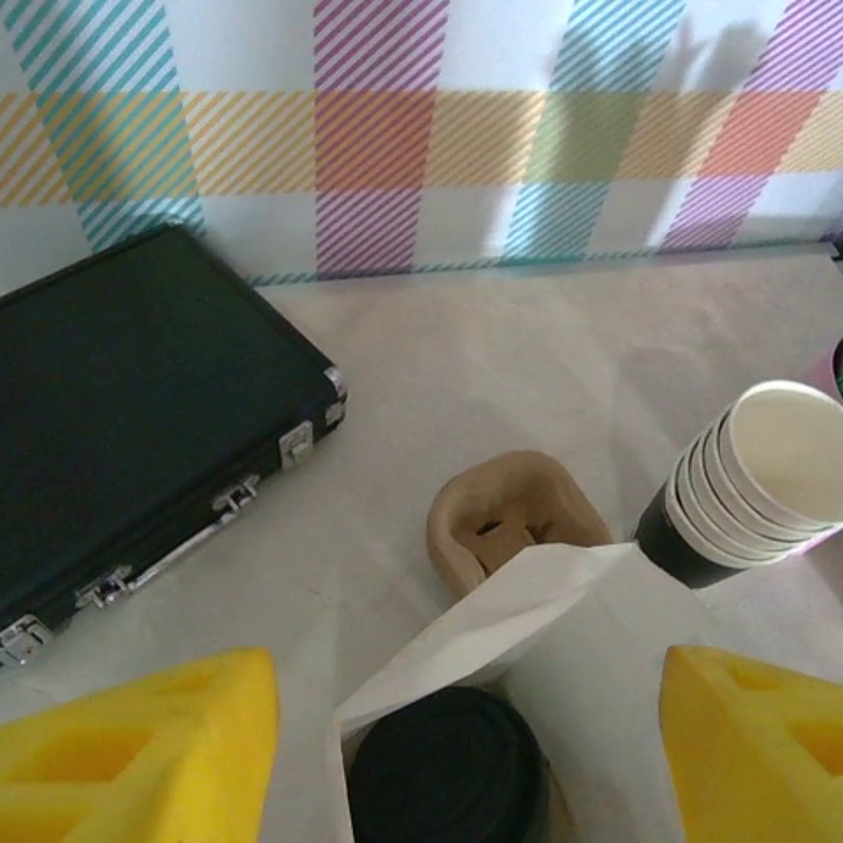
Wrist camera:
Assuming identical actual sizes, which would cover fewer pixels: the black lid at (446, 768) or the brown cup carrier?
Answer:
the brown cup carrier
Advising a photographer using on-camera flash on two matching objects: which risks being overexposed, the black lid or the brown cup carrier?
Answer:
the black lid
In a selfie-style mirrored version of this photo, is the black case at (104, 413) on the left side?
Answer:
no
